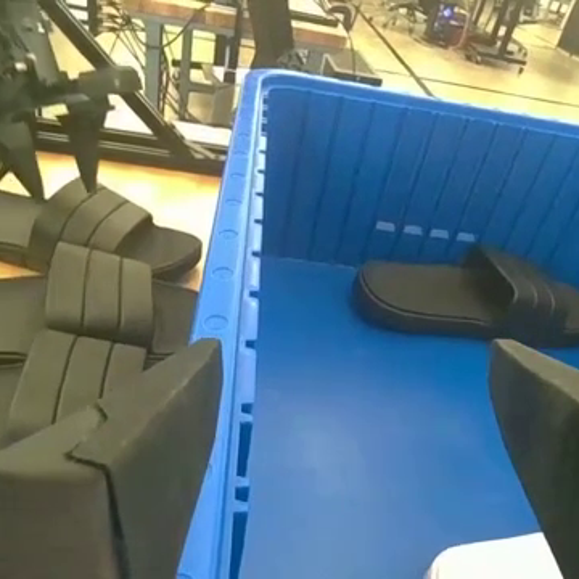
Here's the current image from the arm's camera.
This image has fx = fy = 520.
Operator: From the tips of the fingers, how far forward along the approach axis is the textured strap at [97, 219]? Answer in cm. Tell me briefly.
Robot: Looks like 38.8 cm.
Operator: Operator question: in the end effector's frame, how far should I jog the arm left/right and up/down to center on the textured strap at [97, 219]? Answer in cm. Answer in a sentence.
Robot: Go 20.8 cm to the left and 5.7 cm down.
